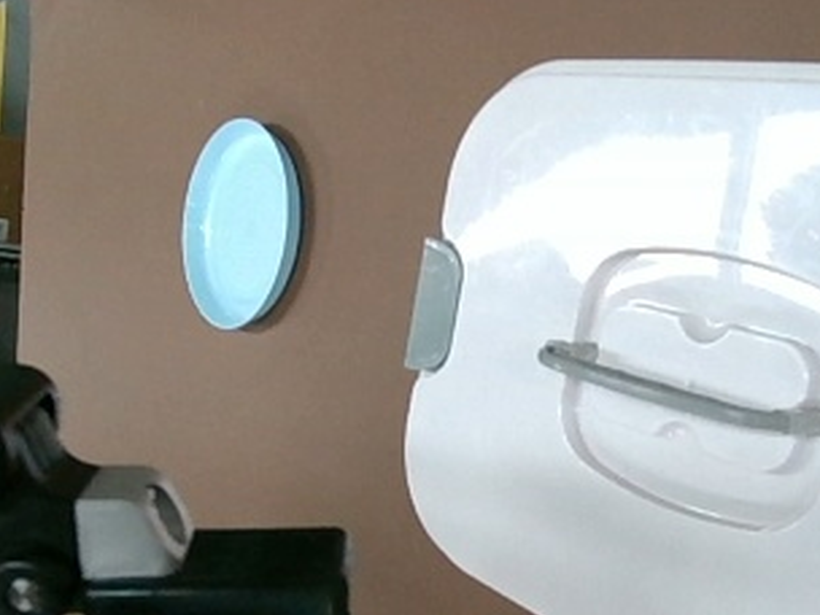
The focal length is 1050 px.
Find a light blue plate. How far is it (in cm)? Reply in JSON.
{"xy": [244, 187], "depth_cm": 94.1}
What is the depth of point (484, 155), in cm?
48.2
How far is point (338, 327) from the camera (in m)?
0.841
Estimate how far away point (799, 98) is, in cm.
36.5
